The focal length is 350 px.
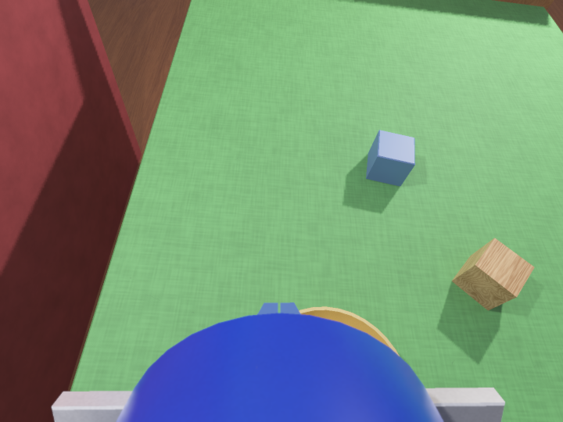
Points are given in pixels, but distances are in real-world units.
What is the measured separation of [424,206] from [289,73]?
12.07 inches

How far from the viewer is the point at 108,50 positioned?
1.59 meters

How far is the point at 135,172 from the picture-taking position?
125.2 centimetres

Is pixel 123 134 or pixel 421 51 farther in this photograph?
pixel 123 134

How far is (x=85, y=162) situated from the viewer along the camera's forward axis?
88.3 cm

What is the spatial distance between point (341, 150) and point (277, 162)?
0.319 ft

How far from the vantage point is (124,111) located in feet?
3.64

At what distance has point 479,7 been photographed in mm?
769

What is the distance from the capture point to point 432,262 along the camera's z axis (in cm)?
41.5

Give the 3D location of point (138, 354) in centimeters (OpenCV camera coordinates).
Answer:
(-13.6, 13.6, 32.9)

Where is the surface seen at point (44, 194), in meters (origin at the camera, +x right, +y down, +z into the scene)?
(-0.493, -0.033, 0.723)

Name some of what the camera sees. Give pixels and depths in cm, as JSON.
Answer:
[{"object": "block", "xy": [493, 274], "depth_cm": 36.1}, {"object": "cube", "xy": [390, 158], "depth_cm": 43.2}]

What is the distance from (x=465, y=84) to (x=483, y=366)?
47.4 cm

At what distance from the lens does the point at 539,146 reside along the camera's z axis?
1.790 ft

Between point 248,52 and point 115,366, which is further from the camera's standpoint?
point 248,52

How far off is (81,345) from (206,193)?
2.544ft

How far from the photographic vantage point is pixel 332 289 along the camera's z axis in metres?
0.38

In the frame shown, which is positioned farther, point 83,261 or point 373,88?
point 83,261
